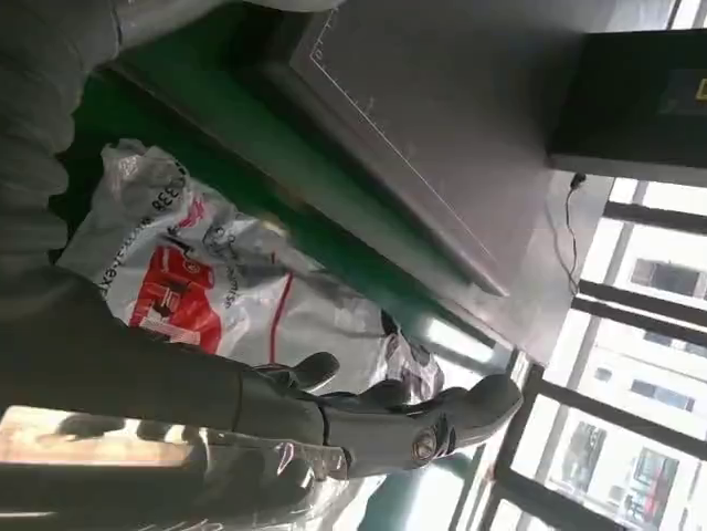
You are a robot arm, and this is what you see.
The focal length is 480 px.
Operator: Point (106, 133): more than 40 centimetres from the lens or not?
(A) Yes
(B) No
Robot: B
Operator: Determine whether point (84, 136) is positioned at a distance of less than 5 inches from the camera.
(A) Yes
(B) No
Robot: B
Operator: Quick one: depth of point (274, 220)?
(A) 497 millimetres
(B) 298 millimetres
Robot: B
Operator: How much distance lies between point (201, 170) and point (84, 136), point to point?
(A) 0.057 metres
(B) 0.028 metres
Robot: A
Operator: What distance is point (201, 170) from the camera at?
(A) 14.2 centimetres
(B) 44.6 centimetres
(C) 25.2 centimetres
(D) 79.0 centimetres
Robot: C
